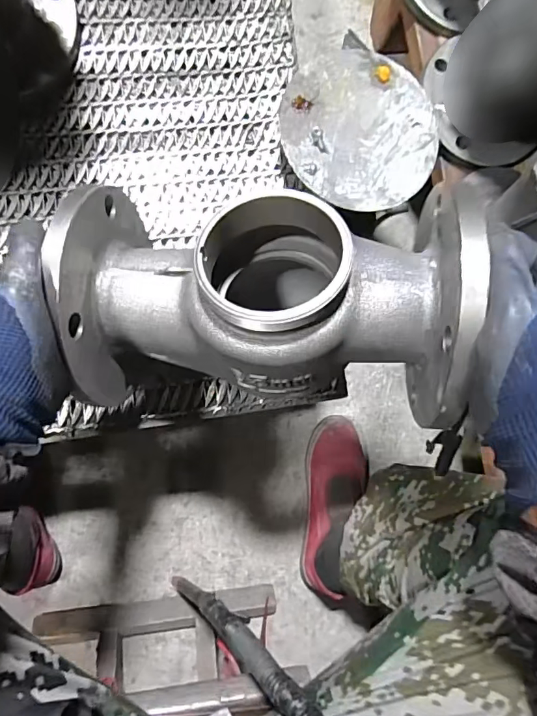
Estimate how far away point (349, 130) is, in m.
0.473
